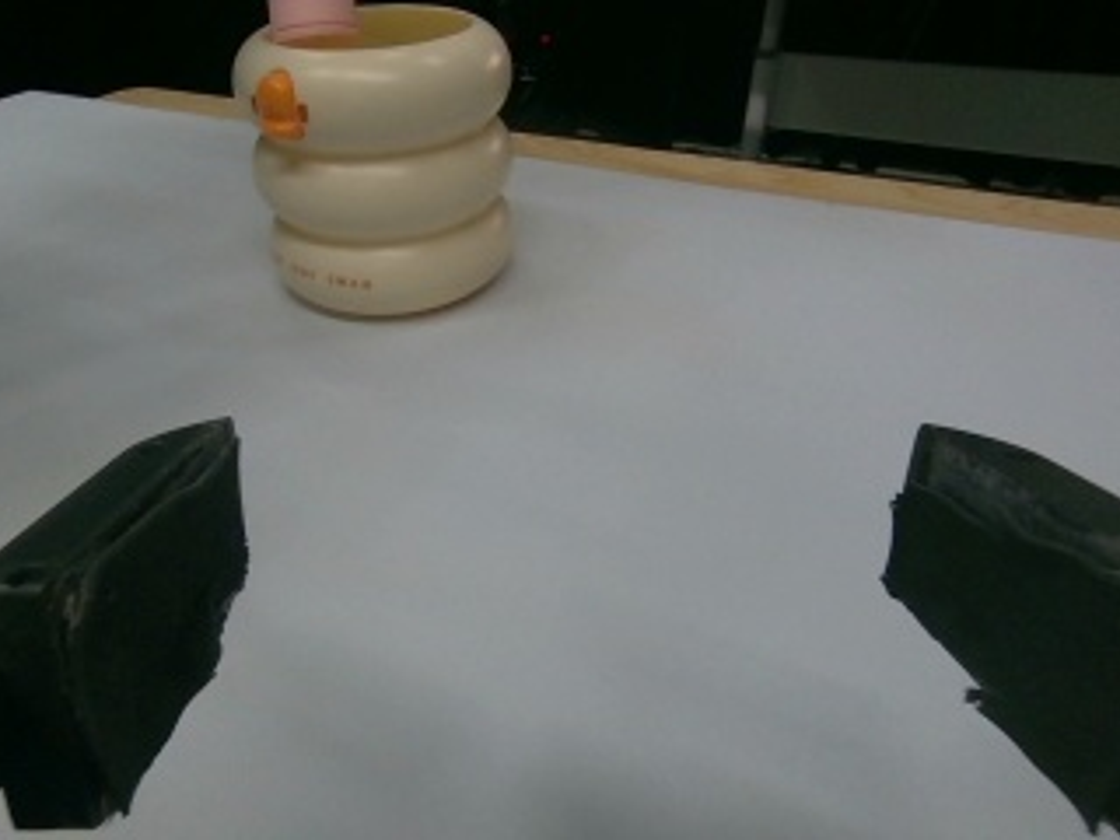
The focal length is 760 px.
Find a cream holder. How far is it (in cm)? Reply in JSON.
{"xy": [372, 103], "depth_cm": 24.9}
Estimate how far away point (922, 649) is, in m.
0.178
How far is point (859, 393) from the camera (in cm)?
25.6
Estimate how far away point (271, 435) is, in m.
0.250
